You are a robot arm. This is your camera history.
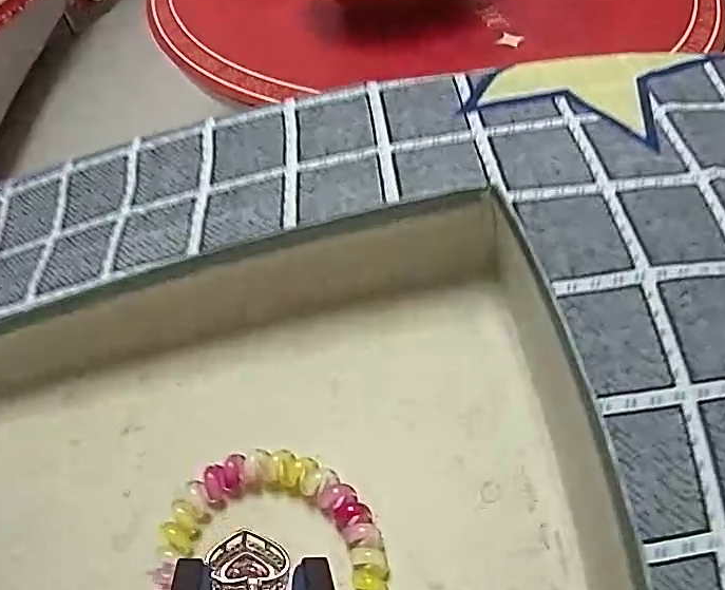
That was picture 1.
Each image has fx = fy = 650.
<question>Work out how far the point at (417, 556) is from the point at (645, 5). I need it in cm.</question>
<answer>56.4 centimeters</answer>
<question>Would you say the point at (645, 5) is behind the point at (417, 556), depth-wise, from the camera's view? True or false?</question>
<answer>True</answer>
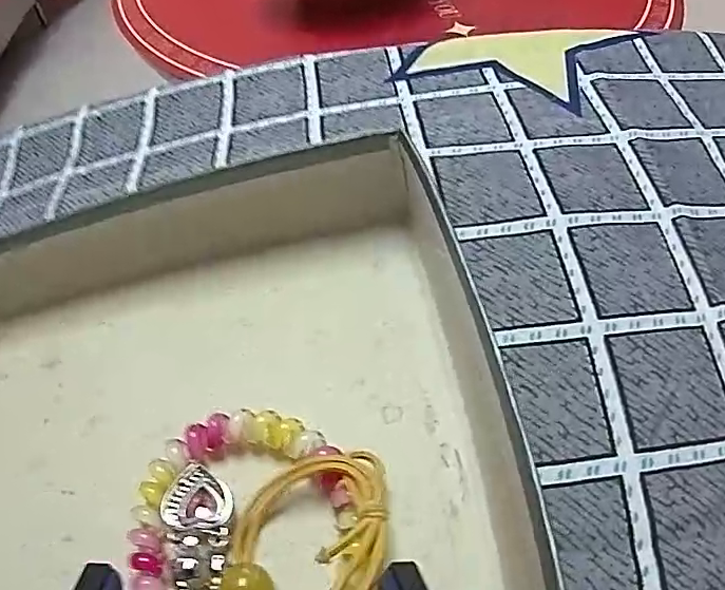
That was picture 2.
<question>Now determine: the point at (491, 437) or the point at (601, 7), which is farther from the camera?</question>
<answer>The point at (601, 7)</answer>
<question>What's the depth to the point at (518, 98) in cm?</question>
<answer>25.8 centimeters</answer>
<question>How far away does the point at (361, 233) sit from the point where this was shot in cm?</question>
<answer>21.3 centimeters</answer>
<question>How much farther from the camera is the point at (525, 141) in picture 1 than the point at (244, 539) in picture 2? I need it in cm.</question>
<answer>10.0 centimeters</answer>
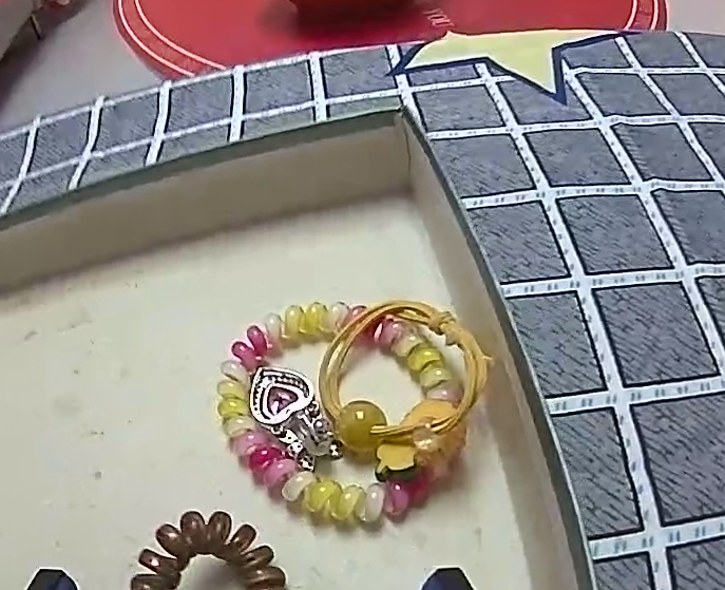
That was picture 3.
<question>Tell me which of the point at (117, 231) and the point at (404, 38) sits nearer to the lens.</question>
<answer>The point at (117, 231)</answer>
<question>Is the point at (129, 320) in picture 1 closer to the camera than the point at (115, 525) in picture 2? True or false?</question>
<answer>False</answer>
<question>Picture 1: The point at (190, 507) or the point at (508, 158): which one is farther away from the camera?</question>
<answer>The point at (508, 158)</answer>
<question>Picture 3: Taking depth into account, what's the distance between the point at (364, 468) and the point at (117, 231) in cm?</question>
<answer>12.7 centimeters</answer>
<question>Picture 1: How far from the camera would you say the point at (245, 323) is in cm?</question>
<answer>20.5 centimeters</answer>
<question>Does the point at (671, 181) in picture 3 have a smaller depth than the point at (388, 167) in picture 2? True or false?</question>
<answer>False</answer>
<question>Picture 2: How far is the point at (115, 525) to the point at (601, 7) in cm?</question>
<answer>58.5 centimeters</answer>
